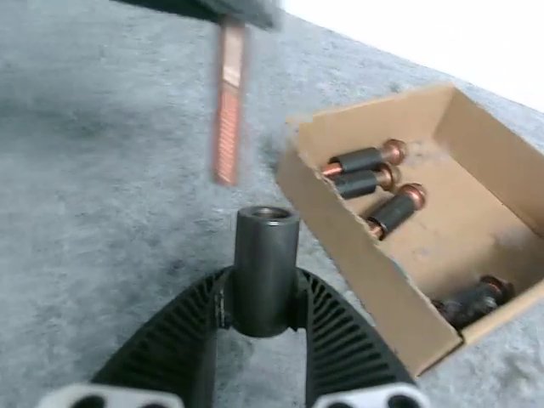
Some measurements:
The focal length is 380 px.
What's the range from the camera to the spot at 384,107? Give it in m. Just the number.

0.278

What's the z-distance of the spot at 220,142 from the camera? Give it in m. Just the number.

0.117

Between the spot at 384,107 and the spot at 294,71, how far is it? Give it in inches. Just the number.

5.3

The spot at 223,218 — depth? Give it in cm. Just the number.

24.4

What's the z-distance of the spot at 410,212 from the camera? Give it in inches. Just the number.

10.1

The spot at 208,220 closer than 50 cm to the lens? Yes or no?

yes

